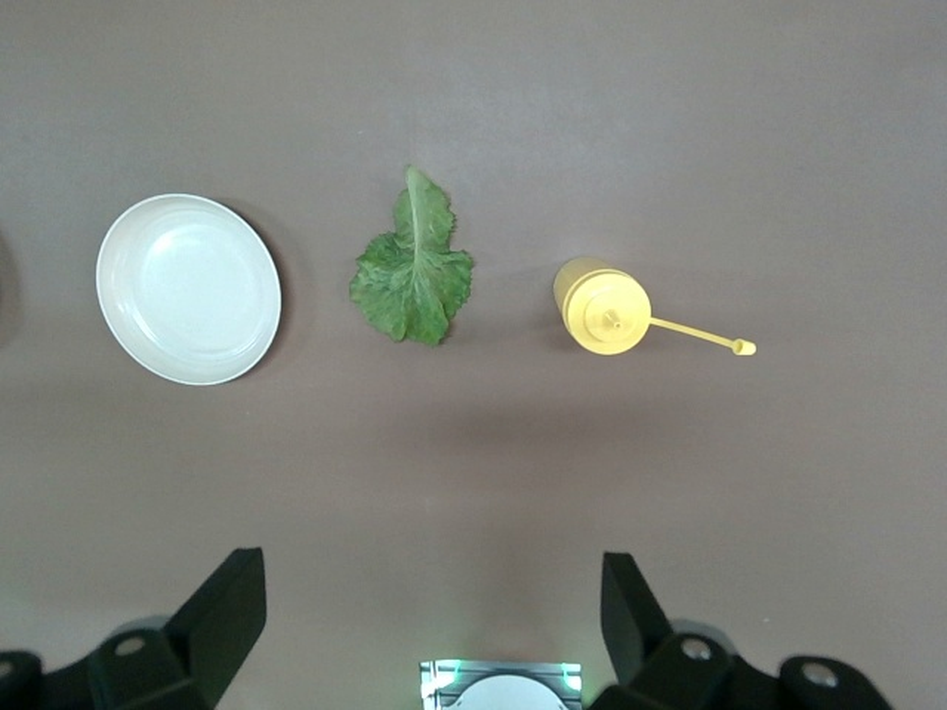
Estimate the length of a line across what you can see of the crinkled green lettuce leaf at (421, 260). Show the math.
Physical span ≈ 14.2 cm
Edges: (383, 332), (449, 210)
Span in the image = √((449 − 383)² + (332 − 210)²) = 139 px
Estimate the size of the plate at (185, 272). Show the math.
Physical span ≈ 19.8 cm
Edges: (188, 195), (188, 383)
Span in the image = 383 − 195 = 188 px
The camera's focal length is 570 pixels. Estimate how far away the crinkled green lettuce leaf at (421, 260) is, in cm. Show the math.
Depth = focal length × physical span ÷ span in the image = 570 × 14.2 ÷ 139 = 58.2 cm
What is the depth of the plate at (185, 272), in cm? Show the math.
Depth = focal length × physical span ÷ span in the image = 570 × 19.8 ÷ 188 = 60.0 cm
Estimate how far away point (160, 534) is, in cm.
69.1
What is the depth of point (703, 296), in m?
0.57
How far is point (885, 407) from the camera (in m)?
0.59
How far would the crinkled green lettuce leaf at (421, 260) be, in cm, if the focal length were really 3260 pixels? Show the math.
Depth = focal length × physical span ÷ span in the image = 3260 × 14.2 ÷ 139 = 333.0 cm
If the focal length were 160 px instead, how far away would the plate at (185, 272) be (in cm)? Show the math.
Depth = focal length × physical span ÷ span in the image = 160 × 19.8 ÷ 188 = 16.9 cm
